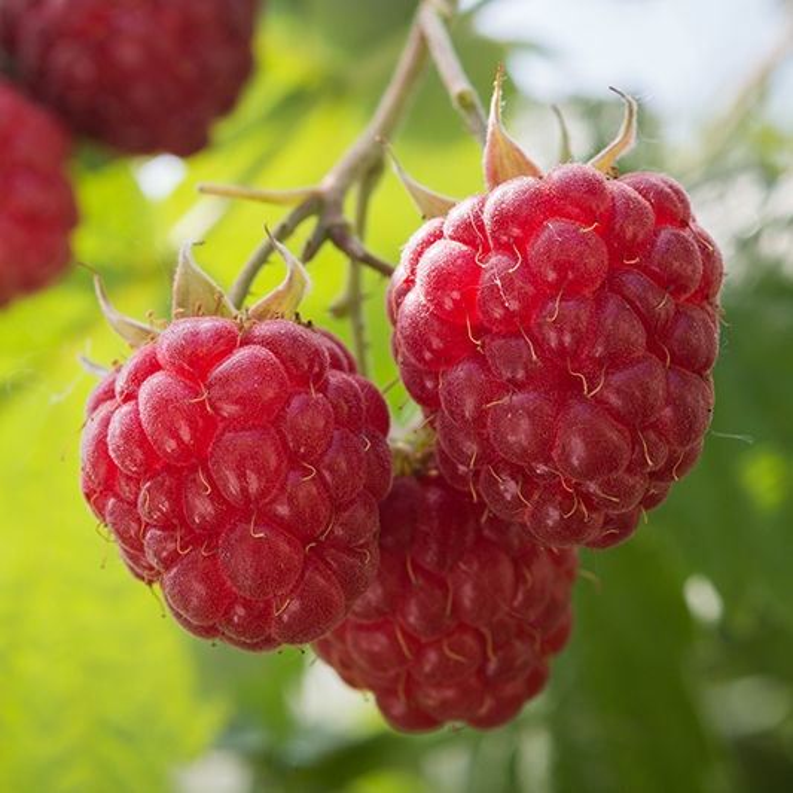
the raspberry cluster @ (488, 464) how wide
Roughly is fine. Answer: Looks like 4 centimetres.
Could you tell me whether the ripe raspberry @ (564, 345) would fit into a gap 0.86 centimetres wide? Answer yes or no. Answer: No
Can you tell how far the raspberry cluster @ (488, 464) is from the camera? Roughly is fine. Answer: Depth: 10 centimetres.
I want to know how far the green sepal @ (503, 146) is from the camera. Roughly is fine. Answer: It's roughly 10 centimetres from the lens.
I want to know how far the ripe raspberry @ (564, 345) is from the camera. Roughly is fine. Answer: Depth: 9 centimetres.
